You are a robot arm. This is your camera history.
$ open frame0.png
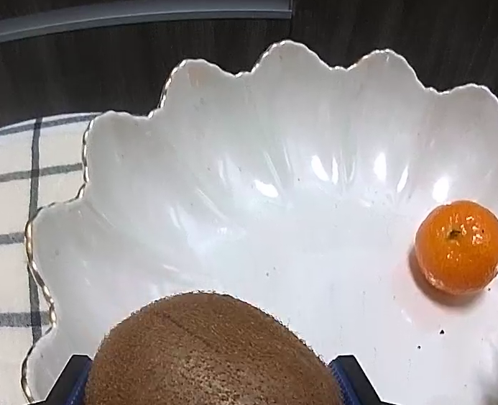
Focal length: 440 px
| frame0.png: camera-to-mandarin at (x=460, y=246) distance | 0.19 metres |
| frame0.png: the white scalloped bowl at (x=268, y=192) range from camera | 0.25 metres |
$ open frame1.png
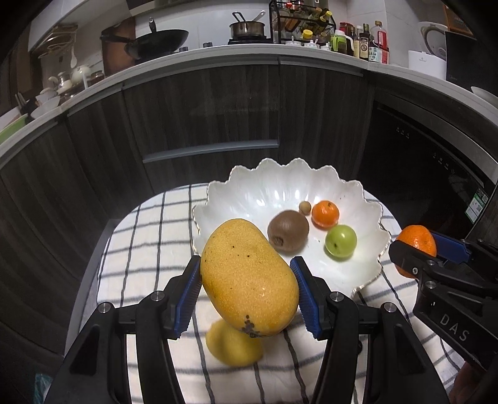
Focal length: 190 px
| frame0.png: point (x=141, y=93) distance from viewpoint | 0.70 metres |
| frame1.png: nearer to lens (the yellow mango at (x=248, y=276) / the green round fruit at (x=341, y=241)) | the yellow mango |
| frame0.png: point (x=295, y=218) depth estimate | 0.25 metres |
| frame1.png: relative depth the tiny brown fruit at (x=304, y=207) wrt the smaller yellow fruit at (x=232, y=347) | 0.17 metres |
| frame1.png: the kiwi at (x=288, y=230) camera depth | 0.26 metres |
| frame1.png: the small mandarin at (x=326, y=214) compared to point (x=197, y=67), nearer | the small mandarin at (x=326, y=214) |
